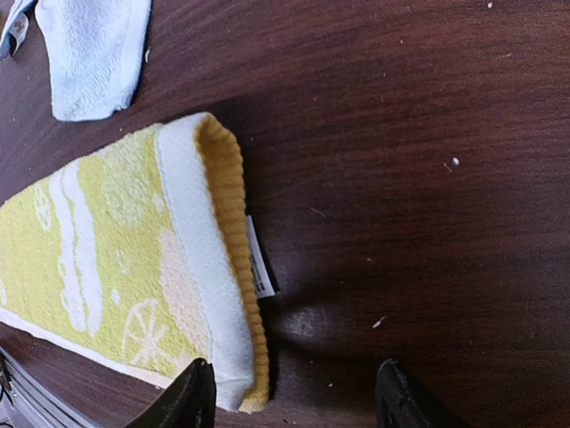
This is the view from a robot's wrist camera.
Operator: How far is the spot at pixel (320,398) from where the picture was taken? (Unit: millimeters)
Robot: 102
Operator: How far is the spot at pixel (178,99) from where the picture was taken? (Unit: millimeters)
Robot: 119
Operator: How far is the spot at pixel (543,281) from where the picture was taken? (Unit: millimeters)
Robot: 72
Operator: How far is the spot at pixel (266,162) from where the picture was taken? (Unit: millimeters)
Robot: 105
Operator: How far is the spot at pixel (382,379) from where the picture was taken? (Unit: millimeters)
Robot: 80
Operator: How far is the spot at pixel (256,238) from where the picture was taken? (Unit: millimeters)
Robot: 108
